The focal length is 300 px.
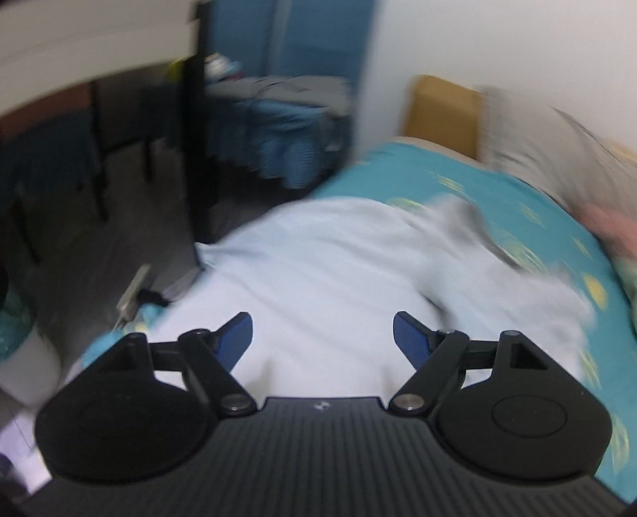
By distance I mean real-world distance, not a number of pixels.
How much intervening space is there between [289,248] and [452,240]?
0.643 ft

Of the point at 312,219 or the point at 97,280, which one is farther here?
the point at 97,280

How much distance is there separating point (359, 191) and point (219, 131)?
1.835 feet

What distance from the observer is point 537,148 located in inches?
23.23

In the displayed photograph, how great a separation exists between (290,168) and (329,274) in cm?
56.9

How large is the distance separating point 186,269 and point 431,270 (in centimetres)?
68.5

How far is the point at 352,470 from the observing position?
0.125 feet

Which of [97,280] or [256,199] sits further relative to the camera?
[256,199]

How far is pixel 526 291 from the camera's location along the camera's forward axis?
27.7 cm

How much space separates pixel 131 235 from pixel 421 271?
35.81 inches

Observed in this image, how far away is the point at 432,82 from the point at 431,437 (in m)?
0.968

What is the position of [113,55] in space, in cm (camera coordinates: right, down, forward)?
(-31.5, -28.6, 28.7)

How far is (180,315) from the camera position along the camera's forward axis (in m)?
0.219

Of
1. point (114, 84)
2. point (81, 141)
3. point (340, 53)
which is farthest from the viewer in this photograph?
point (114, 84)

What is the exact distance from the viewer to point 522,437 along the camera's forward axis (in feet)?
0.130

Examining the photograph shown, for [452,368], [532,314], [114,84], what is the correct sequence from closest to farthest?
[452,368] → [532,314] → [114,84]

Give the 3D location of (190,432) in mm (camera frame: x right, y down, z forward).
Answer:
(-25, 35, 44)

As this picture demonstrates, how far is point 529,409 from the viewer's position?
46 mm

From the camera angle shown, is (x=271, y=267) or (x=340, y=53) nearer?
(x=271, y=267)

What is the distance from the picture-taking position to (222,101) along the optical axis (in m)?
0.726

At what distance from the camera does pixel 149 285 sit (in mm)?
690

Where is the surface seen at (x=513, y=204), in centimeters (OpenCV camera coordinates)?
(39.5, -9.0, 52.4)

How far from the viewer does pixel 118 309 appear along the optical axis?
0.575 metres
